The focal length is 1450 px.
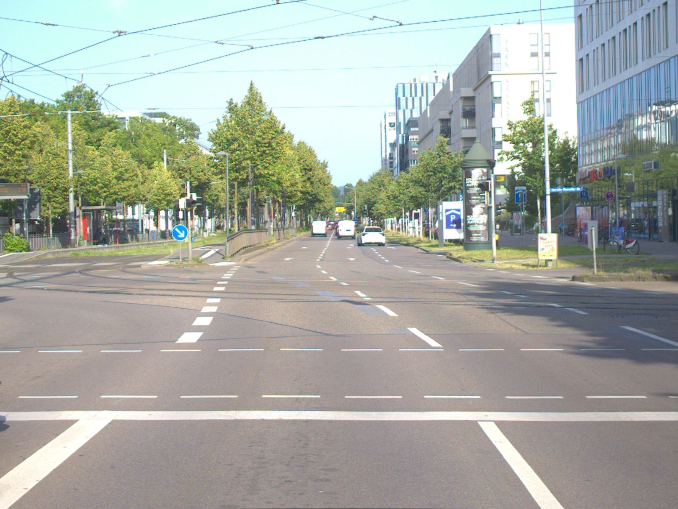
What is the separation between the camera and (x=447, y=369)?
15200 mm

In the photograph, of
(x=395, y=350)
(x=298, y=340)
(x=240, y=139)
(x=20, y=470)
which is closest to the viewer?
(x=20, y=470)

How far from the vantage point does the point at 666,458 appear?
9.69 m

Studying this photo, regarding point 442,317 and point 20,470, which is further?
point 442,317

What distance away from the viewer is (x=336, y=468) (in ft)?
30.0

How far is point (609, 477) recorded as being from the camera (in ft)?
29.2

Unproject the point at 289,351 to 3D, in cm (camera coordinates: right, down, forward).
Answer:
(-59, 114, 1707)

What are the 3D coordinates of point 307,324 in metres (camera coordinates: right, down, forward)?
(-0.46, 1.02, 21.35)

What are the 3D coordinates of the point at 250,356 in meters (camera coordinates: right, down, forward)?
(-1.01, 1.15, 16.56)

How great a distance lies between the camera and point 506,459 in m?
9.59

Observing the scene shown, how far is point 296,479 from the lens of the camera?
875 centimetres

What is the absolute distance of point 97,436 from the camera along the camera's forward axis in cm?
1059

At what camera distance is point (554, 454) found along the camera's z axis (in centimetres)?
993

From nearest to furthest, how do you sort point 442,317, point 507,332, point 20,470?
point 20,470
point 507,332
point 442,317

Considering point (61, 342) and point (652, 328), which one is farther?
point (652, 328)

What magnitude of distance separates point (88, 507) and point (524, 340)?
11216mm

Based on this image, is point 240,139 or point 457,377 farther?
point 240,139

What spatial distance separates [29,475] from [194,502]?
4.09 feet

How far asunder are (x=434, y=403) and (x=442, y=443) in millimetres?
2260

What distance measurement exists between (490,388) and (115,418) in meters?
3.85

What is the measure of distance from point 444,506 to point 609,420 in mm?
3736

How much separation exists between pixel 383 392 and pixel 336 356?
333cm

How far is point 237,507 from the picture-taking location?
7939 millimetres
